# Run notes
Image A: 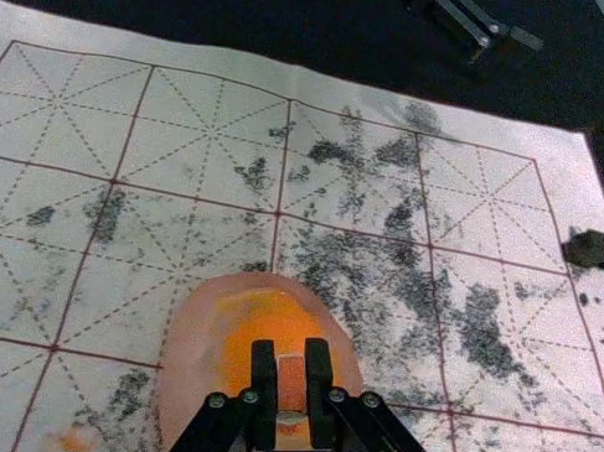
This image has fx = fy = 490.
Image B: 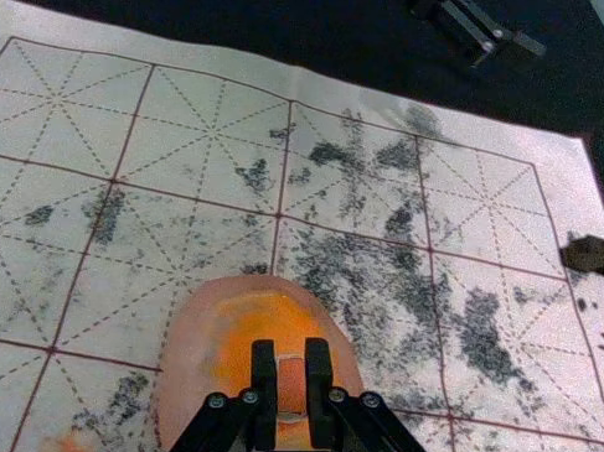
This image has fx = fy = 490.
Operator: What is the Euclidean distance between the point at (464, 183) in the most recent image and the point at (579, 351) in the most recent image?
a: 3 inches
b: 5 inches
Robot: b
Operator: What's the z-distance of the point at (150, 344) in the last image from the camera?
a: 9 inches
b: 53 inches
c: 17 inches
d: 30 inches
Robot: a
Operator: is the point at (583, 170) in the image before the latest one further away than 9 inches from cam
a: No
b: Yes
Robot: b
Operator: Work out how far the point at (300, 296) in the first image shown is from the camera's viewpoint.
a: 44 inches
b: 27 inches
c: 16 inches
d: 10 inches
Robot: d
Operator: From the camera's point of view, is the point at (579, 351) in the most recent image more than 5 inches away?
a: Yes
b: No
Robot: a
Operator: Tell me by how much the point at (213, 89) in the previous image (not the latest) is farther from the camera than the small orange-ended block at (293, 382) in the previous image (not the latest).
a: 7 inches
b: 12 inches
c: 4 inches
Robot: a
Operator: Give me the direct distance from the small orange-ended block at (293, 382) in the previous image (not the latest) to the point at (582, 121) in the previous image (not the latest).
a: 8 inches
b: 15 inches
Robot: b
